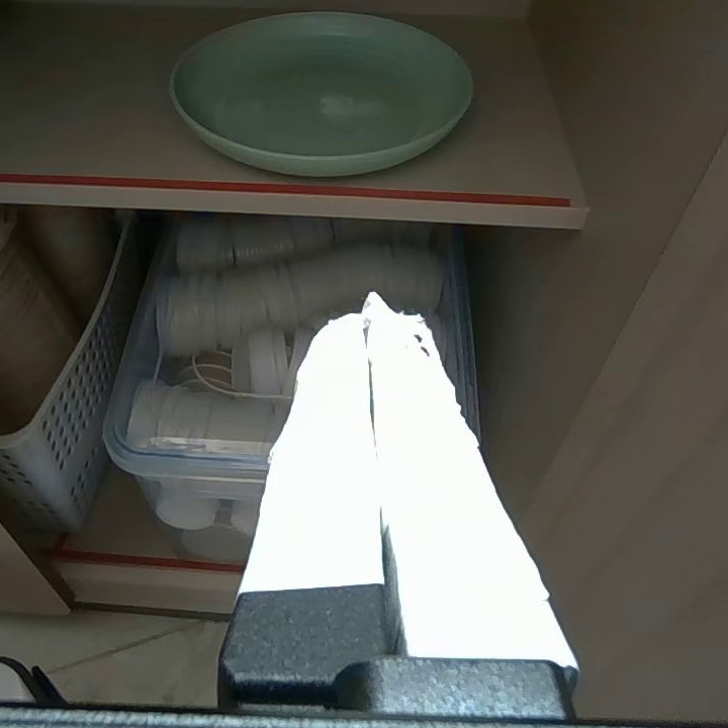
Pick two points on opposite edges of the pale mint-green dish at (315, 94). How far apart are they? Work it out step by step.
Real size ≈ 19.9 cm
Edge pixels: (171, 94), (471, 94)
Size in pixels = 471 − 171 = 300 px
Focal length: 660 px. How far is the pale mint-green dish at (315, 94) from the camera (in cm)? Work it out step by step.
Distance from the camera = focal length × real size / size in pixels = 660 × 19.9 / 300 = 43.8 cm
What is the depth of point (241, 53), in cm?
48.4
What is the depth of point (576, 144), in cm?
41.0
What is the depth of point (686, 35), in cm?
28.0
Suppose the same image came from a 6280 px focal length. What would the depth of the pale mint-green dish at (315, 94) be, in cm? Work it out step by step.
Distance from the camera = focal length × real size / size in pixels = 6280 × 19.9 / 300 = 416.6 cm
